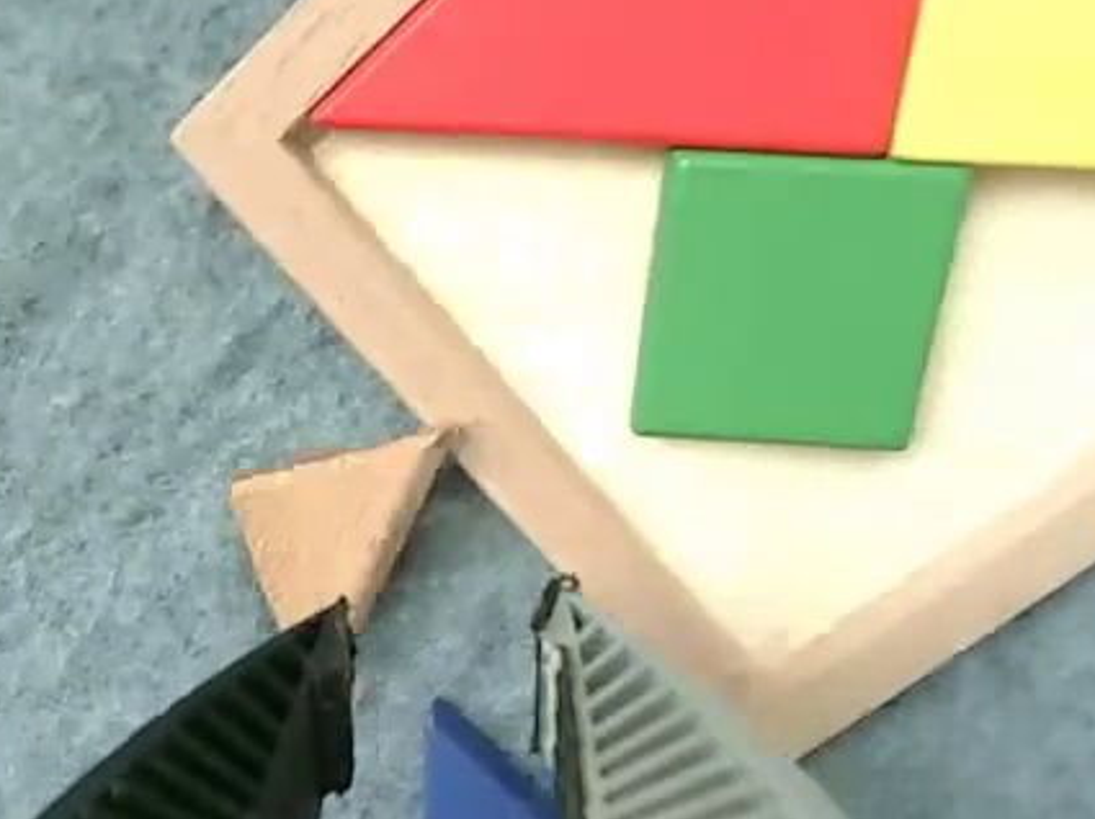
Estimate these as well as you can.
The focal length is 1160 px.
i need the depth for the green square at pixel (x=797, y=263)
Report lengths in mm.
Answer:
Somewhere near 140 millimetres.
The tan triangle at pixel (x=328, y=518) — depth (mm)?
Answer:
Roughly 155 millimetres.
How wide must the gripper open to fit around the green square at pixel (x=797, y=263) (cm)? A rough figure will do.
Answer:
3 centimetres wide.
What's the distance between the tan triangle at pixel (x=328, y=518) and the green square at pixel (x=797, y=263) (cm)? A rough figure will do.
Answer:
Approximately 7 centimetres.
